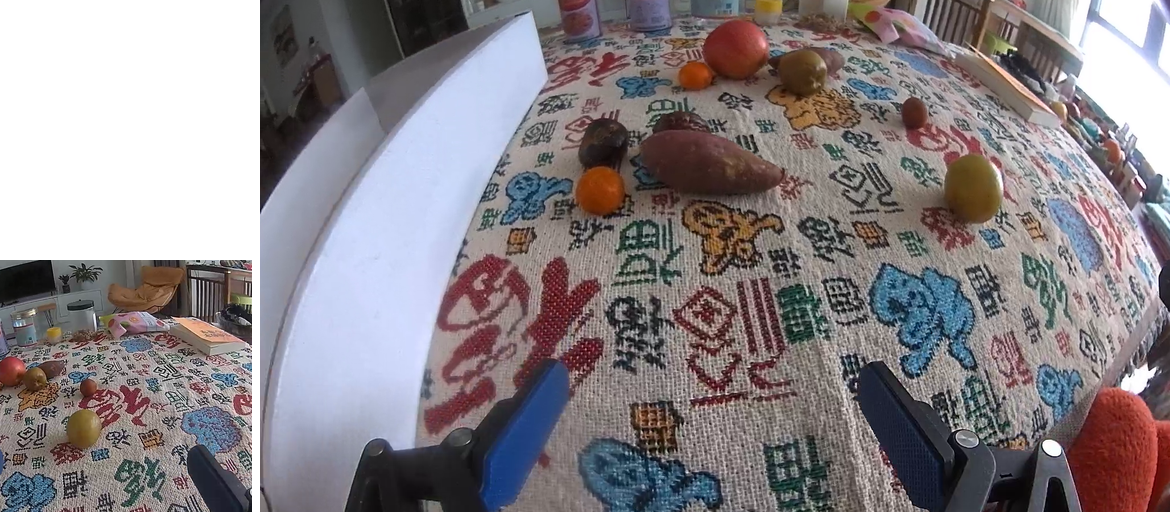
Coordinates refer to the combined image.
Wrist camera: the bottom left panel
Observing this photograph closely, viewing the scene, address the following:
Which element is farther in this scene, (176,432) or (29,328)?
(29,328)

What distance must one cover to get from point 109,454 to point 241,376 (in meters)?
0.335

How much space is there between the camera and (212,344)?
0.515 m

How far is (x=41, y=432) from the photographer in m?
0.319

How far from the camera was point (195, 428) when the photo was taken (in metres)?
0.315

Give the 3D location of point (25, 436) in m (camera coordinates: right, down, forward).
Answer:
(-0.156, 0.080, 0.311)

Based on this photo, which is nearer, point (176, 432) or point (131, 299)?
point (176, 432)

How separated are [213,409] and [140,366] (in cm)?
20.4

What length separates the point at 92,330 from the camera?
0.667 meters

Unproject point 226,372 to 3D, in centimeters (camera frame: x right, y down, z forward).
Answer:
(22.7, -2.8, 45.1)

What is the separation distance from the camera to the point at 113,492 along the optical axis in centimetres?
23.1

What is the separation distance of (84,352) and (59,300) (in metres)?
2.488

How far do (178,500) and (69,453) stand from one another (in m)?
0.158

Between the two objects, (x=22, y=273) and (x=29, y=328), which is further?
(x=22, y=273)

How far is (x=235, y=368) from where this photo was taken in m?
0.465

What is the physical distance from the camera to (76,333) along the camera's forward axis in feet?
2.178

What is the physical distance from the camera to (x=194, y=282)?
2.219m

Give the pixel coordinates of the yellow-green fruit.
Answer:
[83,428]
